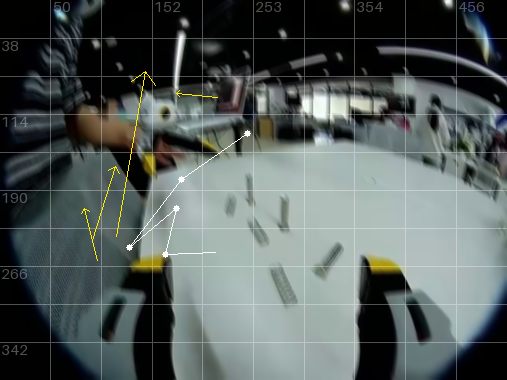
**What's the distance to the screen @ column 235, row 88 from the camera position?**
0.680 m

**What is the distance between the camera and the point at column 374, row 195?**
0.373 m

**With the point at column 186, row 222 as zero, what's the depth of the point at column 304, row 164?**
0.325 m

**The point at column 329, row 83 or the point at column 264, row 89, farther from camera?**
the point at column 264, row 89

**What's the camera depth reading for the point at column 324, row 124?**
5.100 m

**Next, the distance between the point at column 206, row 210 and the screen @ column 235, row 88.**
0.609 m

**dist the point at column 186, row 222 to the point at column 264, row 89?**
6.164 m

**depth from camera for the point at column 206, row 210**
0.345 m

